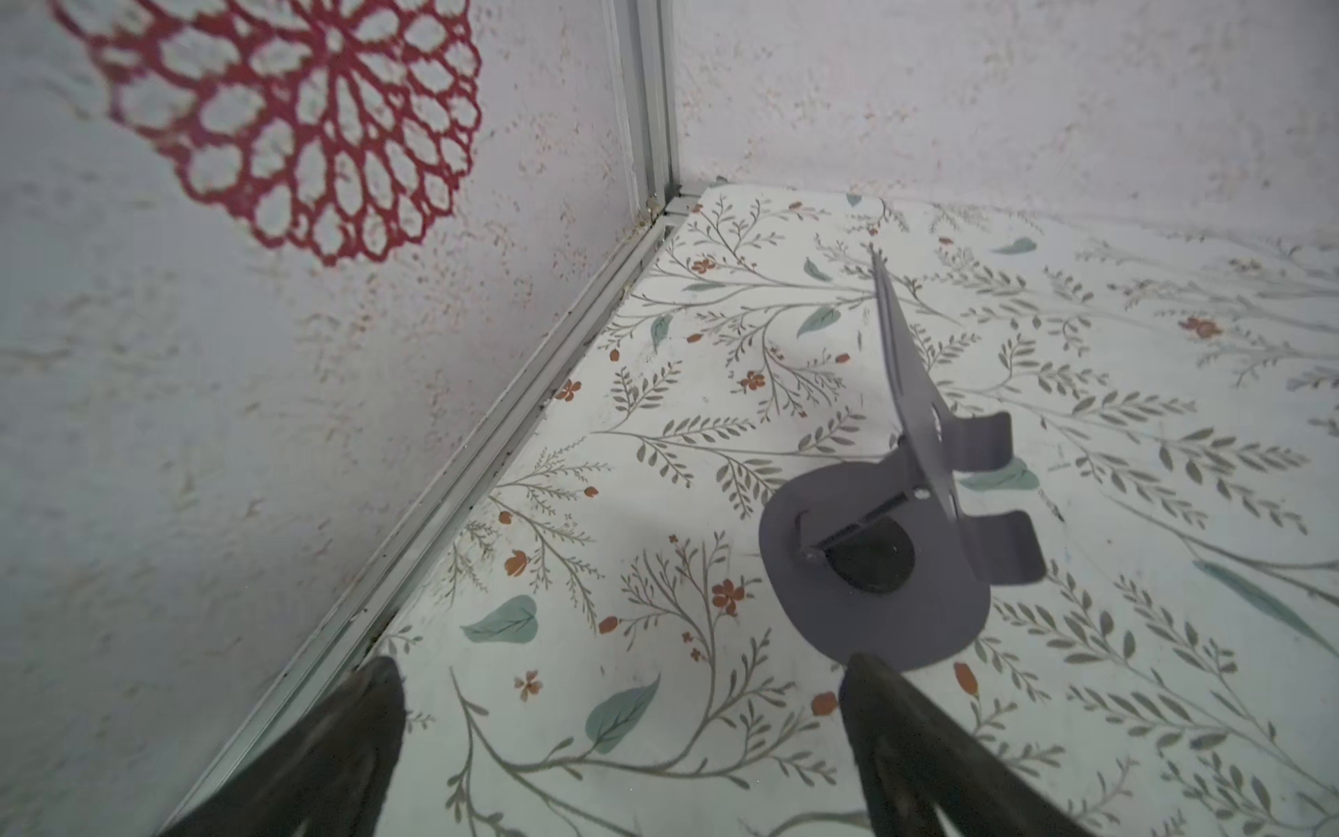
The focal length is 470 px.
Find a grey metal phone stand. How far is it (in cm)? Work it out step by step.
Position in the image: (886, 568)
Edge pixels: (766, 568), (956, 416)
Size in pixels = sqrt((956 - 766)^2 + (568 - 416)^2) = 243 px
Real size: about 9.0 cm
Depth = focal length * real size / size in pixels = 470 * 9.0 / 243 = 17.4 cm
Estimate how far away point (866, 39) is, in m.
0.317
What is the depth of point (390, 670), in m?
0.082
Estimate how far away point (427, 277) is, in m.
0.275
